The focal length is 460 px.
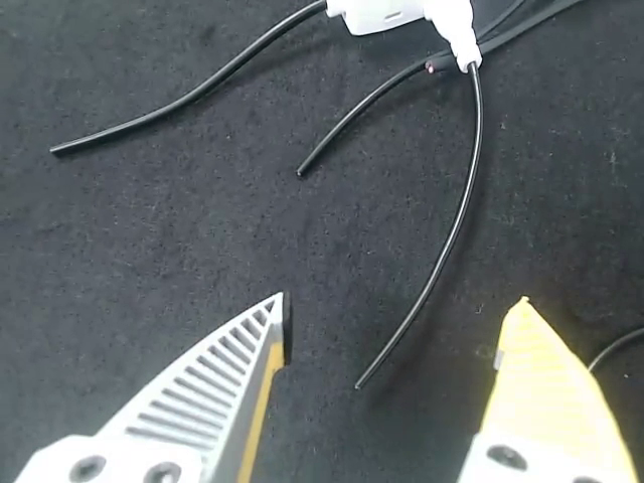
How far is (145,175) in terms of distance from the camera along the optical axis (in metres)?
0.188

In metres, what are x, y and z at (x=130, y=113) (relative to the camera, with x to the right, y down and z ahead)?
(-0.077, -0.052, 0.195)

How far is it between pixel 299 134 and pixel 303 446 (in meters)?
0.119

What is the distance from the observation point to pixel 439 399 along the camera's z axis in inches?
6.42

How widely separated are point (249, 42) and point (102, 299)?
4.87 inches

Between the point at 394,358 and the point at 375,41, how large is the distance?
13.3cm

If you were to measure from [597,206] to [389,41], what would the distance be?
0.354 ft

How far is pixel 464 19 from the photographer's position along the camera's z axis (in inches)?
7.01

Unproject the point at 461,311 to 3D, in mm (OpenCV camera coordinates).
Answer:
(56, 28, 170)

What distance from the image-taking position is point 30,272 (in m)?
0.180

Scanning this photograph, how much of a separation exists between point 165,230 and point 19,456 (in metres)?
0.095

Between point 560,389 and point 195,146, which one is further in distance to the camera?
point 195,146

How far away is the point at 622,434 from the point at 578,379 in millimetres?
91

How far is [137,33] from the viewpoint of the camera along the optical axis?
0.204 meters

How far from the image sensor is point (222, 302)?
0.174 m

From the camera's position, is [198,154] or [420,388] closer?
[420,388]

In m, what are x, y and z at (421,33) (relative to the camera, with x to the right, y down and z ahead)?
(0.048, -0.088, 0.200)

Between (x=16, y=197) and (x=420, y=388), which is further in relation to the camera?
(x=16, y=197)

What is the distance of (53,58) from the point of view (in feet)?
0.665

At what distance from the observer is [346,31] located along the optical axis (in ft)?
0.660

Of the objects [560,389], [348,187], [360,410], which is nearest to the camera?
[560,389]

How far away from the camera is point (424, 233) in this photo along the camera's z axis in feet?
0.584

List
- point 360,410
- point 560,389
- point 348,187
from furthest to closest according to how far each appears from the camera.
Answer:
point 348,187, point 360,410, point 560,389
